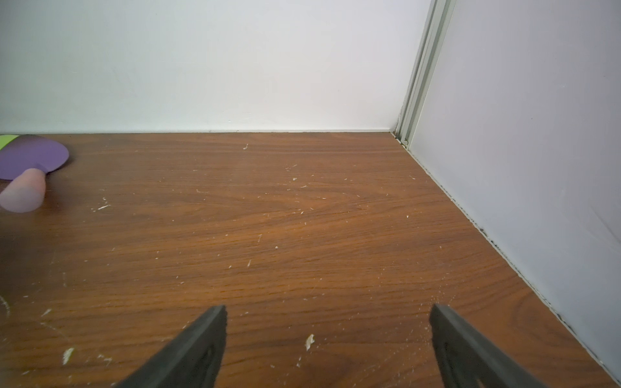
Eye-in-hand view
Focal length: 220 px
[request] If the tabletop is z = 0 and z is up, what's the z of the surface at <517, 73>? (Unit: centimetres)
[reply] 14.7 cm.
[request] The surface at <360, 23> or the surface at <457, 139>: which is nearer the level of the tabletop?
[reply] The surface at <457, 139>.
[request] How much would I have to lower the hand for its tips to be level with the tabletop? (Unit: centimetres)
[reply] 8.6 cm.
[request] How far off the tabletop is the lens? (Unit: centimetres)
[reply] 18.4 cm.
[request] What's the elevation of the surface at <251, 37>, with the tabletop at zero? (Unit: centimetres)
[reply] 15.5 cm.
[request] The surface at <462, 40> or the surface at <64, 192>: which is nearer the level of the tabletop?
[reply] The surface at <64, 192>.
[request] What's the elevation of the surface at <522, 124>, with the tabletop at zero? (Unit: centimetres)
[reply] 10.3 cm.
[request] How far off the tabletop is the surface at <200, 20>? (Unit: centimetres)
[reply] 17.3 cm.
